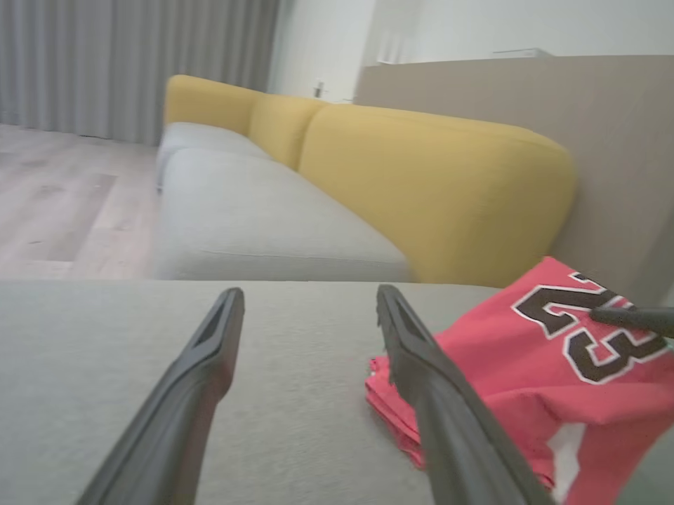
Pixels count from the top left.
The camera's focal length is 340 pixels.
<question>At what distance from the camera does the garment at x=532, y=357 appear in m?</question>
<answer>0.278 meters</answer>
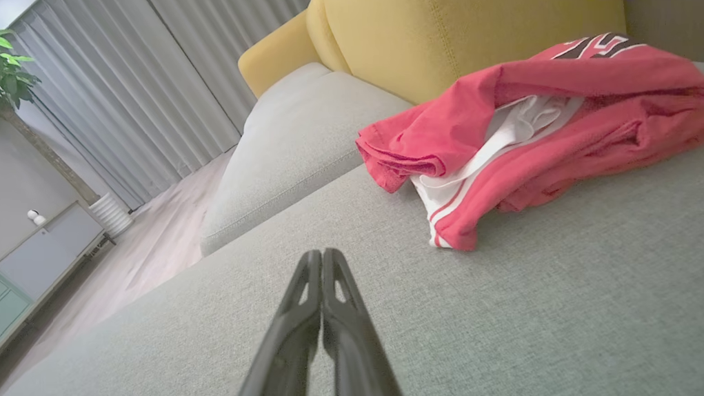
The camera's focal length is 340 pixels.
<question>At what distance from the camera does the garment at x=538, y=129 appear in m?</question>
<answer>0.254 meters</answer>
